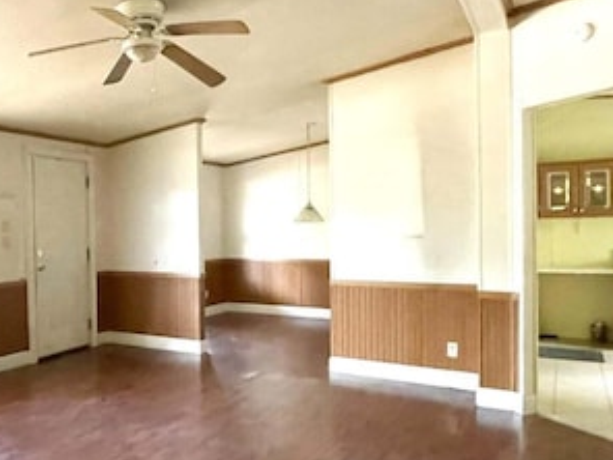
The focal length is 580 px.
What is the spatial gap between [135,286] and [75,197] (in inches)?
51.2

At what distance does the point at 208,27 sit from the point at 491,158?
8.21ft

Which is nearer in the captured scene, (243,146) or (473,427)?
(473,427)

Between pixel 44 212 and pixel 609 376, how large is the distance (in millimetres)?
5606

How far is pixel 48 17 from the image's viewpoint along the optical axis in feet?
10.3

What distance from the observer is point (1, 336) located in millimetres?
5276

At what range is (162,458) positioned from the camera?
3.34 meters

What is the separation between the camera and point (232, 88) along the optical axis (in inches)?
210

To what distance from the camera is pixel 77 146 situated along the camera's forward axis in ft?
20.9

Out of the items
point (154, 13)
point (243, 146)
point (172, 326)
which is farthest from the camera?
point (243, 146)

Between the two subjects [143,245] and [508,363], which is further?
[143,245]

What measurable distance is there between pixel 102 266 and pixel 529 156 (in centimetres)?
475

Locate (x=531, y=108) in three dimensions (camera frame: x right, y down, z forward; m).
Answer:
(1.45, -0.83, 4.46)

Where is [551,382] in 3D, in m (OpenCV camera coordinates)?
(1.97, 1.29, 5.52)

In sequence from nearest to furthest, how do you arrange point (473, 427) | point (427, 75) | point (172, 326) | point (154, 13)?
point (154, 13)
point (473, 427)
point (427, 75)
point (172, 326)

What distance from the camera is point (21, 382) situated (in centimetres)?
490

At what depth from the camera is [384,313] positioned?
5.52 metres

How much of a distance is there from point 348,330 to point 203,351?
1826 mm

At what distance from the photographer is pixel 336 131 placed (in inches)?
226

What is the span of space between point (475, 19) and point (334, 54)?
3.64 feet

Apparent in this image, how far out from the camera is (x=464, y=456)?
12.2ft

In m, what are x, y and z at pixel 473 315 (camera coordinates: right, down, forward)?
(1.27, 0.70, 5.15)
